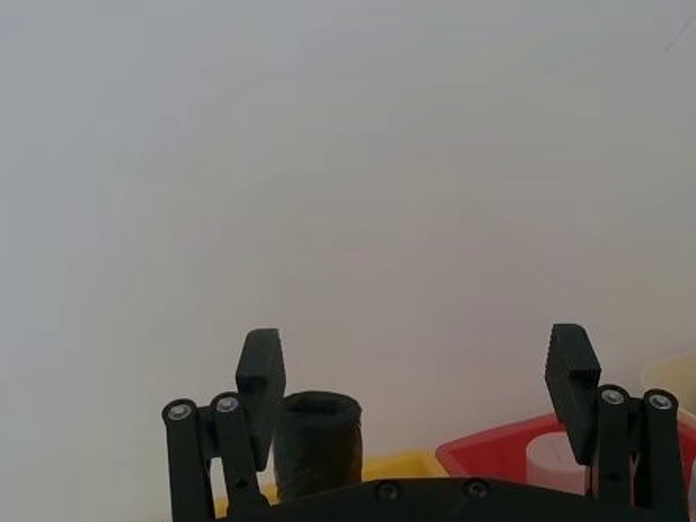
Question: Can you see whether pixel column 483, row 415 or pixel column 154, row 109 is farther from the camera?
Answer: Pixel column 483, row 415.

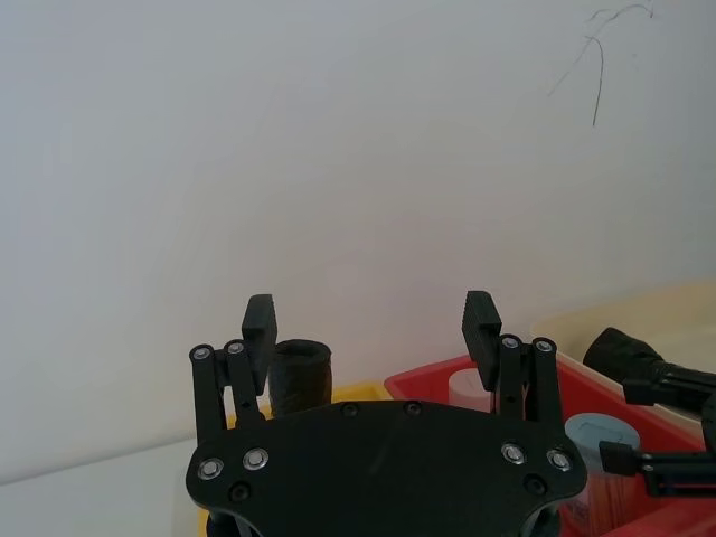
Question: Can you see whether pixel column 159, row 102 or pixel column 429, row 74 is farther from the camera?
Answer: Pixel column 429, row 74.

